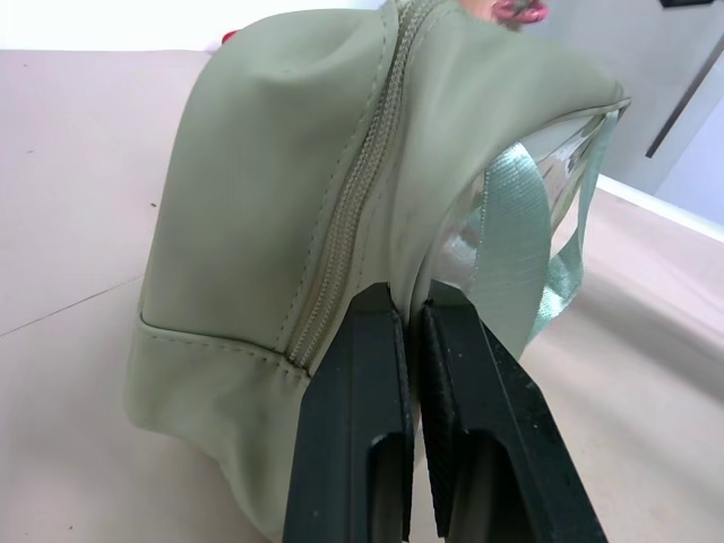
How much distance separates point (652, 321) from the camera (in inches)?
13.99

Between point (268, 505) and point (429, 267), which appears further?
point (268, 505)

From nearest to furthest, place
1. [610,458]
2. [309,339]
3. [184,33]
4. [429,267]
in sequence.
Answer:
[429,267] → [309,339] → [610,458] → [184,33]

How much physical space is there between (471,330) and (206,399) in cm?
9.5

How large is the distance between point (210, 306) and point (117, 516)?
86 mm

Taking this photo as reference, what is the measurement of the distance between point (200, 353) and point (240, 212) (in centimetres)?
4.5

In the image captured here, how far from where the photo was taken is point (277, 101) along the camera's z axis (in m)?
0.106

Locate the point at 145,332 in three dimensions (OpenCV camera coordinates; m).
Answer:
(-0.065, 0.018, 0.132)

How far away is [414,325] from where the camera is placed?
8.7 centimetres

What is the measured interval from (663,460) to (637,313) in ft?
0.505

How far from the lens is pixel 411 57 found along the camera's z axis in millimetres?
99

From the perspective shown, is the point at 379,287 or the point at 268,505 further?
the point at 268,505

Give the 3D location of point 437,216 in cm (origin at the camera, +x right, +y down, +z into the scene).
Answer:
(1.4, -1.0, 8.4)

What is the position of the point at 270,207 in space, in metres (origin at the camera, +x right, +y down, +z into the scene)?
(-0.023, -0.016, 0.112)

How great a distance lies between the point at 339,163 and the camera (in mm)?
105

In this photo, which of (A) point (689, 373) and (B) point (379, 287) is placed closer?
(B) point (379, 287)

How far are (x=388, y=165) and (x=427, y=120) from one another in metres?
0.013

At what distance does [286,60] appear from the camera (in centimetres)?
10.9

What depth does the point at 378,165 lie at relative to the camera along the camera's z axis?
0.100 m

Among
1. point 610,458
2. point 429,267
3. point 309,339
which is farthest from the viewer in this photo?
point 610,458

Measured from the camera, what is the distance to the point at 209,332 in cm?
12.7

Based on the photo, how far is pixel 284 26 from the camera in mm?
117

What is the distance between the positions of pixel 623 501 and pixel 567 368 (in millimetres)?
85
